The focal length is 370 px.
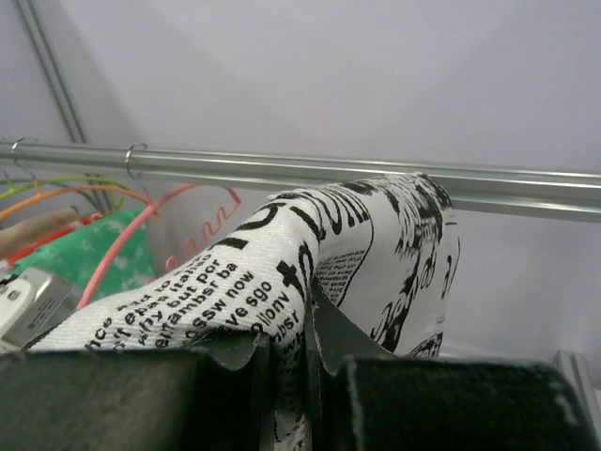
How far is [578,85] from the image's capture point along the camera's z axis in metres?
0.453

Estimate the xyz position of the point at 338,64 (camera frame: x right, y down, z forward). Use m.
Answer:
(0.057, -0.244, 0.544)

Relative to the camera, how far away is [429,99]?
1.711 ft

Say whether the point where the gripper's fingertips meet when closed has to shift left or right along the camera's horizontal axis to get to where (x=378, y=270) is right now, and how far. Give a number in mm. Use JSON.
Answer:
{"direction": "right", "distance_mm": 38}

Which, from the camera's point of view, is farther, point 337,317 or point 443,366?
point 337,317

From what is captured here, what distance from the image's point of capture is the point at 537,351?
70.4 centimetres

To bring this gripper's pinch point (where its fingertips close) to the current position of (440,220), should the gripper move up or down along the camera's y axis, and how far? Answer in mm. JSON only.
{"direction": "up", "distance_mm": 25}

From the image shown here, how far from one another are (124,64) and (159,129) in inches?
5.19

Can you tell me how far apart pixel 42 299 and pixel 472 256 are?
642mm

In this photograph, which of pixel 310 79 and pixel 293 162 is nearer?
pixel 293 162

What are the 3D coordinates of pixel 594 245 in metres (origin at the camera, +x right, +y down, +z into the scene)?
(0.462, 0.027, 0.570)

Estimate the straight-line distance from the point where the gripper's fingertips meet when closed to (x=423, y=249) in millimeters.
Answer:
81

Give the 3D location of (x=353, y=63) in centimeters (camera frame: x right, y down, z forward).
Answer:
(7.8, -24.2, 53.6)

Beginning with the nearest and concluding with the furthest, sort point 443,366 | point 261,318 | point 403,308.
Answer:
point 443,366
point 261,318
point 403,308

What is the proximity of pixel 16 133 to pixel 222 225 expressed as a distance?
0.462 metres

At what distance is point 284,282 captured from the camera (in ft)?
0.307

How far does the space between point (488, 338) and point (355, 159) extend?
1.920 feet

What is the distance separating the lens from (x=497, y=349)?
73.8 centimetres

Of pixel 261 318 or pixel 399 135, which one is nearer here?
pixel 261 318

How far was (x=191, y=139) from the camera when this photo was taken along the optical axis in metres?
0.728

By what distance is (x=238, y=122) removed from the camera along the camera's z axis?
2.188ft

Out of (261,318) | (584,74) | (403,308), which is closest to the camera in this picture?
(261,318)

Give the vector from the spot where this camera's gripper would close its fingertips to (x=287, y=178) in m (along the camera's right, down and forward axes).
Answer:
(-0.009, -0.070, 0.215)

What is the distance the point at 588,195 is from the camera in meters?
0.270

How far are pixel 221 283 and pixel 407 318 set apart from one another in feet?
0.439

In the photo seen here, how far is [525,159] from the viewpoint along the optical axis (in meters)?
0.518

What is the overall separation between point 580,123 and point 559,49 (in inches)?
3.98
